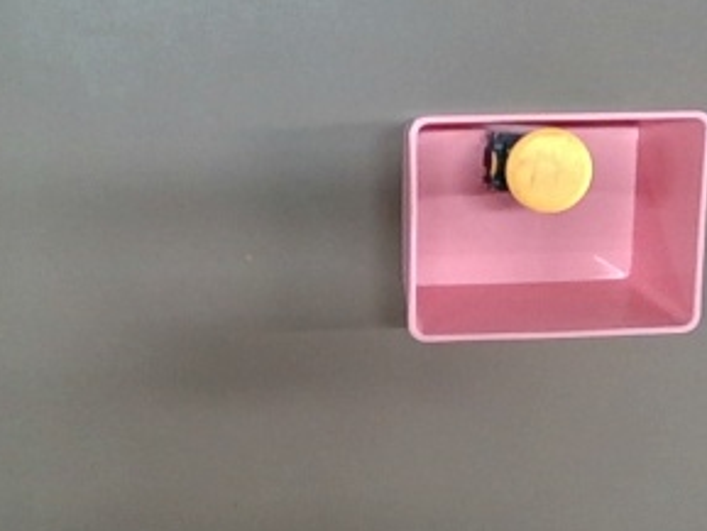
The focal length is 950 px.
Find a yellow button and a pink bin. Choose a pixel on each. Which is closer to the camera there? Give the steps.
Yellow button: at (549, 174), depth ≈ 43.3 cm
Pink bin: at (495, 267), depth ≈ 52.5 cm
Depths: 43.3 < 52.5
Closer to the camera: yellow button
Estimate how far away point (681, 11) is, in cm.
50.3
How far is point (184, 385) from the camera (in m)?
0.53
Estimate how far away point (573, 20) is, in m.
0.50
